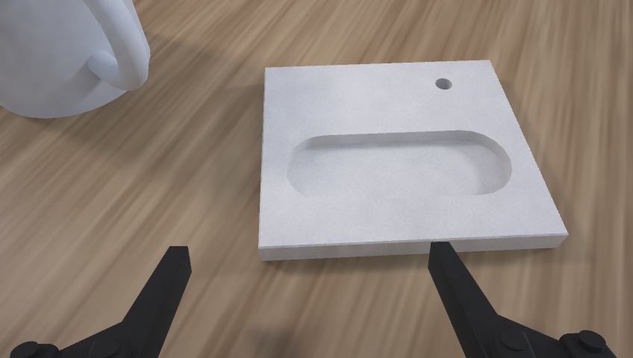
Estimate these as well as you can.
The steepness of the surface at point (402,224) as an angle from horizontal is 0°.
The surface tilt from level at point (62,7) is 90°.
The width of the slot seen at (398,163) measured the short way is 1.2 inches.
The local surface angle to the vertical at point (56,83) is 0°.
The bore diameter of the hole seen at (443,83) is 0.3 inches.
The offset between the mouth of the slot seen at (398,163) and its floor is 0.2 inches.
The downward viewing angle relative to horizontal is 53°.
